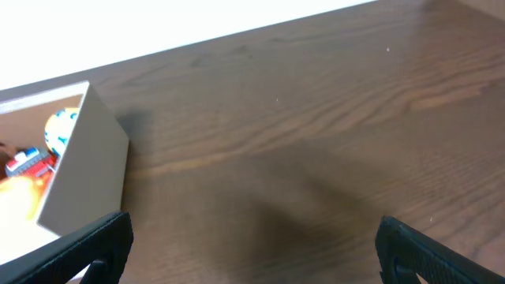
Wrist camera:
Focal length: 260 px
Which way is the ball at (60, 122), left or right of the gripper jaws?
left

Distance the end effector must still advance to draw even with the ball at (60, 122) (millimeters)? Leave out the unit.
191

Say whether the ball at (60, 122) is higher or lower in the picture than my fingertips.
higher

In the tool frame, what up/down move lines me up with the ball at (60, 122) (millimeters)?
down by 27

